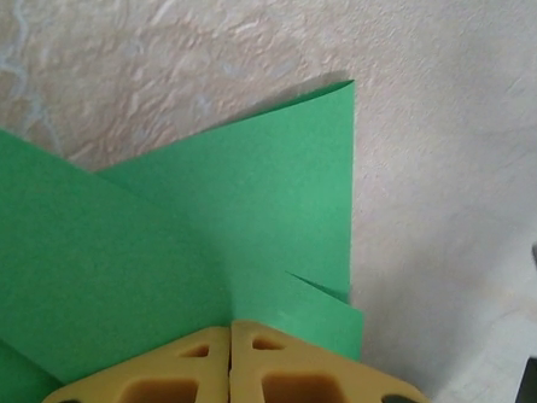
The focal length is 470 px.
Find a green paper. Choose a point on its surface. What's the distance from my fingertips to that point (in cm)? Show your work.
Where the fingertips would meet: pixel (226, 342), depth ≈ 9.4 cm
Green paper: pixel (70, 267), depth ≈ 6.6 cm
Ahead = object depth - fingertip depth = 6.6 - 9.4 = -2.8 cm
Right of the fingertips ≈ -2.2 cm
Down from the fingertips ≈ -2.1 cm
Straight-line distance = sqrt(ahead^2 + right^2 + down^2) = sqrt((-2.8)^2 + (-2.2)^2 + (-2.1)^2) = 4.1 cm
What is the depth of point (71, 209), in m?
0.063
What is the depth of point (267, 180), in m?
0.086
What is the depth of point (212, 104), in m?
0.074
